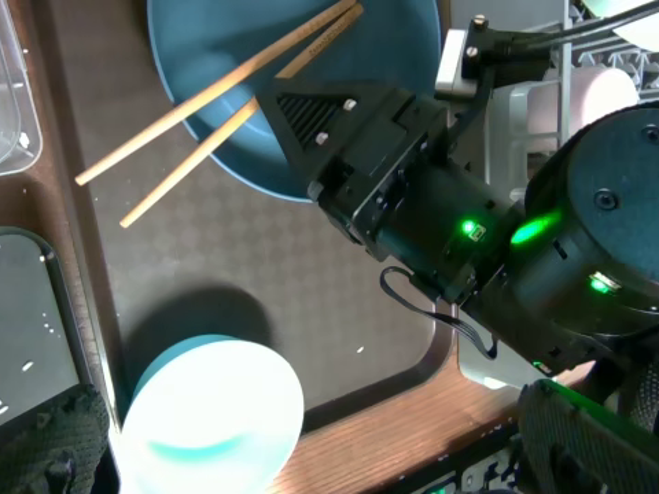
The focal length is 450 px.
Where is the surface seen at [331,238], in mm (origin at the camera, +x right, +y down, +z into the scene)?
(1, -7, 360)

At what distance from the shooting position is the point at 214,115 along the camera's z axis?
293 millimetres

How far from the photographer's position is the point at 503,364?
1.363 feet

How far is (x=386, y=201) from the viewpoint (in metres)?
0.205

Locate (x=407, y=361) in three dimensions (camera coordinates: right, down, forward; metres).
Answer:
(0.073, 0.108, 0.424)

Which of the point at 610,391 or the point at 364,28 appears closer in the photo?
the point at 610,391

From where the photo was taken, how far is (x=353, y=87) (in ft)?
0.706

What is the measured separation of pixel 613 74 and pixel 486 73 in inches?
7.12

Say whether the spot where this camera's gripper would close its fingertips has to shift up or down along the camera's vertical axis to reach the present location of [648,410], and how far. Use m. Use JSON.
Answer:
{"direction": "down", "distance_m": 0.026}

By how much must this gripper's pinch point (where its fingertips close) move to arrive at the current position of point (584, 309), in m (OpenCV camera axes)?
(0.086, -0.014, 0.050)

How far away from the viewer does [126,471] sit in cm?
29.9

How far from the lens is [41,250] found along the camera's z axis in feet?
0.842

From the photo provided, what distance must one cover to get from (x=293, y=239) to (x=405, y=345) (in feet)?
0.521

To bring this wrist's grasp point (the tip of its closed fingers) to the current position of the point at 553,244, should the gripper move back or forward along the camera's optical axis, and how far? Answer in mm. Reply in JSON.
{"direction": "forward", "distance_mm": 41}

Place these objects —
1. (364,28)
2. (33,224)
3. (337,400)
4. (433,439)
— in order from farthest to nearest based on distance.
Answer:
1. (433,439)
2. (337,400)
3. (364,28)
4. (33,224)

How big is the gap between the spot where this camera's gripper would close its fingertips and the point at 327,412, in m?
0.310

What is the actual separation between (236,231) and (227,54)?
12.0 cm

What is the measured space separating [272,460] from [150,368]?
11.7 centimetres

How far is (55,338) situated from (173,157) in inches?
5.34

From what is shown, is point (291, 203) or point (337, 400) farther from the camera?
point (337, 400)

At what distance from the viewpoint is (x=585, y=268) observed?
0.428 ft

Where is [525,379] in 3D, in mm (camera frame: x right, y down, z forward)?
(172, 117, 400)

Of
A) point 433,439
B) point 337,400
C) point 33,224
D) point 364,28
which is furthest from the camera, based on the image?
point 433,439

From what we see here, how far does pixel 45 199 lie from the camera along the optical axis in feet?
0.832

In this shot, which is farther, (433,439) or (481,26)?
(433,439)

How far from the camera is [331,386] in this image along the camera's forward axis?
1.260 ft

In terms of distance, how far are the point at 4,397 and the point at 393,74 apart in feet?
1.108
